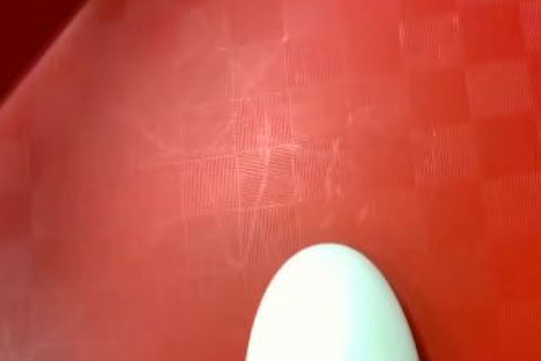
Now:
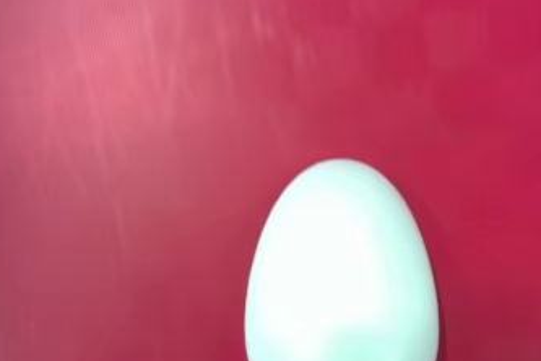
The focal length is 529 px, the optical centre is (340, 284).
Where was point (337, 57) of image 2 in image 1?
[393, 221]
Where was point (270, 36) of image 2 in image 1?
[336, 200]
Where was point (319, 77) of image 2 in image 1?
[375, 237]
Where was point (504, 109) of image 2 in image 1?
out of view
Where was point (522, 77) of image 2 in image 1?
out of view
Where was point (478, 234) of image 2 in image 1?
out of view
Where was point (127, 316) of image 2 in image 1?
out of view
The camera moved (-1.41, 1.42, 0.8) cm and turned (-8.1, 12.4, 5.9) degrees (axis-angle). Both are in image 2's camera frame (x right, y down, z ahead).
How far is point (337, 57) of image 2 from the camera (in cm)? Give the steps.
In image 1: (393, 221)
Lens distortion: small
Without the rotation = (393, 221) rotated by (8.1, -12.4, -5.9) degrees = (267, 144)
Parallax in y = 144 − 57 = 87 px
Pixels from centre = 144 − 284 = -140 px
Depth = (focal length × move down − pixels from centre × move ahead) / parallax = (529 × 1.42 − (-140) × 0.8) / 87 = (751.18 − (-112)) / 87 = 863.18 / 87 = 9.9 cm
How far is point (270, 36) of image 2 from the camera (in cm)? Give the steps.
In image 1: (336, 200)
Lens distortion: small
Without the rotation = (336, 200) rotated by (8.1, -12.4, -5.9) degrees = (204, 124)
Parallax in y = 124 − 36 = 88 px
Pixels from centre = 124 − 284 = -160 px
Depth = (focal length × move down − pixels from centre × move ahead) / parallax = (529 × 1.42 − (-160) × 0.8) / 88 = (751.18 − (-128)) / 88 = 879.18 / 88 = 10.0 cm
